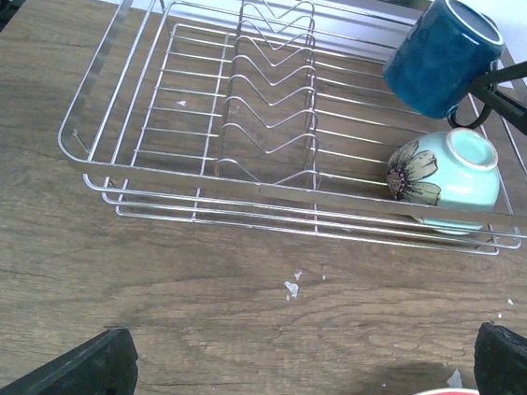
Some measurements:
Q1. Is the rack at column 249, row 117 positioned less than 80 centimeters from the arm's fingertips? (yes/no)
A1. yes

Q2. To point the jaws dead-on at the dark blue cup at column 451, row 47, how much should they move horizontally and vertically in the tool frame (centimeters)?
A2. right 13.4; up 7.2

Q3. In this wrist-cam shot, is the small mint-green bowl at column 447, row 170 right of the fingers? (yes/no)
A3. yes

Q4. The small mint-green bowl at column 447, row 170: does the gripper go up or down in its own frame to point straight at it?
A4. down

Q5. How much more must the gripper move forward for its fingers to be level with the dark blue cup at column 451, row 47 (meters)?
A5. 0.292

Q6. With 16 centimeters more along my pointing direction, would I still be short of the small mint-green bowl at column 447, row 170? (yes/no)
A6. yes

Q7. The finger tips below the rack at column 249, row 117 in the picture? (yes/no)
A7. yes

